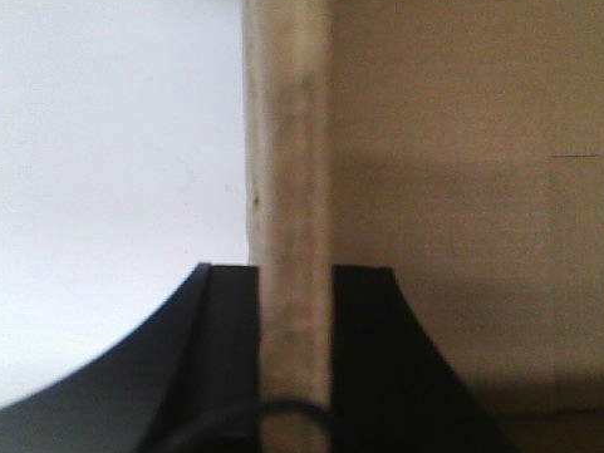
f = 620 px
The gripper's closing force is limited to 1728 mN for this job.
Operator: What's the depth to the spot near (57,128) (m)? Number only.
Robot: 0.471
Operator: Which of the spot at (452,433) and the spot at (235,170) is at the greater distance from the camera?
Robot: spot at (235,170)
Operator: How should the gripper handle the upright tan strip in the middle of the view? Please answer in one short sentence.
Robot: It should close on the strip's two sides evenly and gently, so as not to mark its edges.
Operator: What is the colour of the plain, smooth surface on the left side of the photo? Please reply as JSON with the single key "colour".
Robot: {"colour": "white"}
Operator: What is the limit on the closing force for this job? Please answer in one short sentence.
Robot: The closing force is limited to 1728 mN.
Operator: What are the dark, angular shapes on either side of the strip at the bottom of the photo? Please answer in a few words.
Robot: The gripper's fingers.
